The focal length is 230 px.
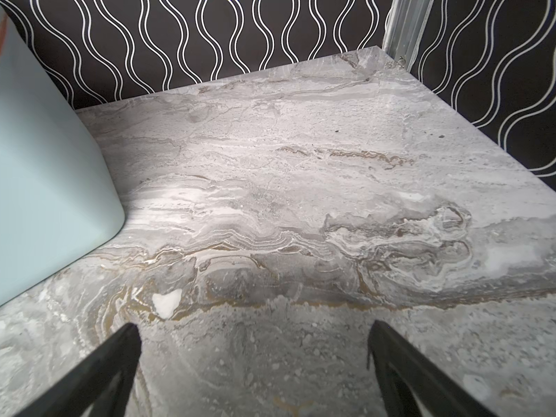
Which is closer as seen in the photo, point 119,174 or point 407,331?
point 407,331

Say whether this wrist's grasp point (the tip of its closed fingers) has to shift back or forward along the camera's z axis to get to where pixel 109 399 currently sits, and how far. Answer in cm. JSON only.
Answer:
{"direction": "back", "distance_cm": 1.9}

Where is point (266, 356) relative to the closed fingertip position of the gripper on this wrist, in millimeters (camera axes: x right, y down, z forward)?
(0, 31, 41)

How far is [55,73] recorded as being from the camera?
0.322m

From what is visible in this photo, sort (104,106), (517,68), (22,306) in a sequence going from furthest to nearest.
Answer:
(104,106) → (517,68) → (22,306)

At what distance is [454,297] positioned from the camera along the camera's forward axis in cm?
15.4

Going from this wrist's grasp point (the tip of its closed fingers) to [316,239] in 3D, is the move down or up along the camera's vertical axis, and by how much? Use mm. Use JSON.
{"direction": "up", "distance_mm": 27}

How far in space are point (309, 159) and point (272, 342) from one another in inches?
6.09

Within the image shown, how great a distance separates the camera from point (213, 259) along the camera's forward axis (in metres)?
0.174

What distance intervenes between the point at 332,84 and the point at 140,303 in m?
0.320

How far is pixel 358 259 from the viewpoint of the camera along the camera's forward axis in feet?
0.561

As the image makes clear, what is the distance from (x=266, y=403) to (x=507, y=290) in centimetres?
15.7

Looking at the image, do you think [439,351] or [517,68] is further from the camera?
[517,68]

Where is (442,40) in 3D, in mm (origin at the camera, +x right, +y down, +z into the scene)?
(184, -177, 278)

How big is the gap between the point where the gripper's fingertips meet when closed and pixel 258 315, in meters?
0.057

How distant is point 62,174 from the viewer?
13.9 centimetres

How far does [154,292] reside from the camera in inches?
6.34

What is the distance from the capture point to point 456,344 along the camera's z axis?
140 mm

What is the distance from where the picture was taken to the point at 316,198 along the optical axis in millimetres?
205

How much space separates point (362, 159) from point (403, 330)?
14.0cm

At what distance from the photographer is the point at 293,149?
9.58 inches

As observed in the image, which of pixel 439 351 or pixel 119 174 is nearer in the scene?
pixel 439 351

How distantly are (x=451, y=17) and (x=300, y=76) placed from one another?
171mm

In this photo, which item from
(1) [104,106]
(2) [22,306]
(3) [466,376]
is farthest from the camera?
(1) [104,106]

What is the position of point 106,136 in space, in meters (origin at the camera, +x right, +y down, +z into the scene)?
(-0.223, -0.087, 0.281)

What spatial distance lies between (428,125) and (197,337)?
0.281 m

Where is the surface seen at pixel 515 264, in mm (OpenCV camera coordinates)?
(152, 33, 166)
